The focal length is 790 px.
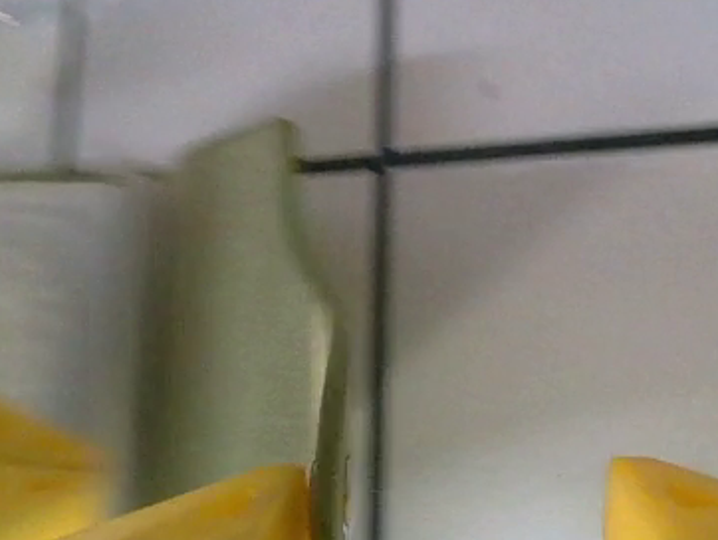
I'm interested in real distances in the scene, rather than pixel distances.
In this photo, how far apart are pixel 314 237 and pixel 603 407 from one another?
7.3 centimetres

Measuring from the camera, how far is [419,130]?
168 mm

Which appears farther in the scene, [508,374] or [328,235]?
[328,235]

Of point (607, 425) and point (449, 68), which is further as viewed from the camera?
point (449, 68)

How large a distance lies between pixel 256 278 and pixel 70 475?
0.158 feet

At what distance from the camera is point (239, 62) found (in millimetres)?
193

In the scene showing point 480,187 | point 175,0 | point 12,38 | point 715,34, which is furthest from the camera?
point 12,38

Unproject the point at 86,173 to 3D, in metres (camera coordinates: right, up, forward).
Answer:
(-0.072, 0.026, 0.215)

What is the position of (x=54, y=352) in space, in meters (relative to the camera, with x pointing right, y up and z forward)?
(-0.073, -0.020, 0.200)

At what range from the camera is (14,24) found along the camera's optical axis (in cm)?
23.5

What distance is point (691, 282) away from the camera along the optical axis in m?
0.138

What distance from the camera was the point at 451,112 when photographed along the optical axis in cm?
16.4

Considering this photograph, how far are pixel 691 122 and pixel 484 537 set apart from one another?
0.089 meters

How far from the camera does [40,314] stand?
0.203 m

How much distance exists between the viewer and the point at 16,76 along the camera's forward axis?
0.766ft

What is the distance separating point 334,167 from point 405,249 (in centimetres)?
2.6

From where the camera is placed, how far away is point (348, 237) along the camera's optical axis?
0.175m

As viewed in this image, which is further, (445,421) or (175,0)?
(175,0)

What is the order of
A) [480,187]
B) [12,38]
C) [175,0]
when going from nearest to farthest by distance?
[480,187]
[175,0]
[12,38]

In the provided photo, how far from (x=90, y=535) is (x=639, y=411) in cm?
10.0

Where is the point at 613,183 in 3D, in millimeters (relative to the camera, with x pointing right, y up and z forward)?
(49, 17, 146)

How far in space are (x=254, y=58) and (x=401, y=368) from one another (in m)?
0.083

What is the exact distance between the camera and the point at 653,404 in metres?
0.140
